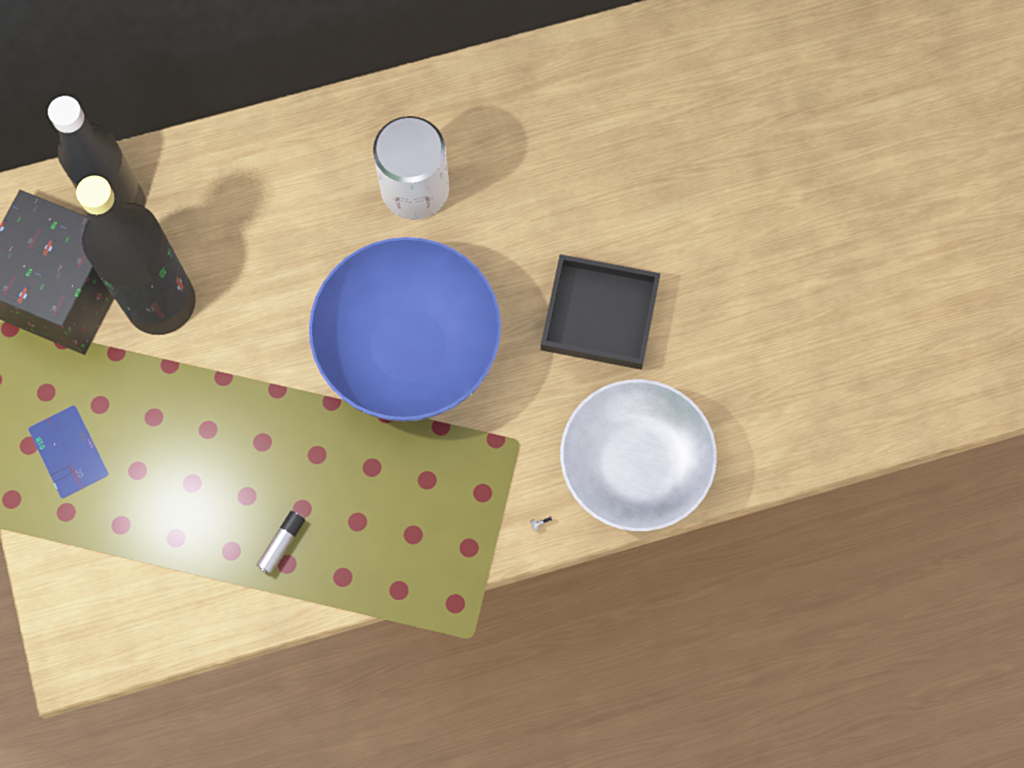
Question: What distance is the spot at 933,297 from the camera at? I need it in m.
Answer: 1.86

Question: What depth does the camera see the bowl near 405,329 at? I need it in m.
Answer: 1.85

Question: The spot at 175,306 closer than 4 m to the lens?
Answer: yes

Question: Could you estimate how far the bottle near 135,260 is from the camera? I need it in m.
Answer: 1.67

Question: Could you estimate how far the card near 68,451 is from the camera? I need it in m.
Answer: 1.82

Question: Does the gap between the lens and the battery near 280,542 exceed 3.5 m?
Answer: no

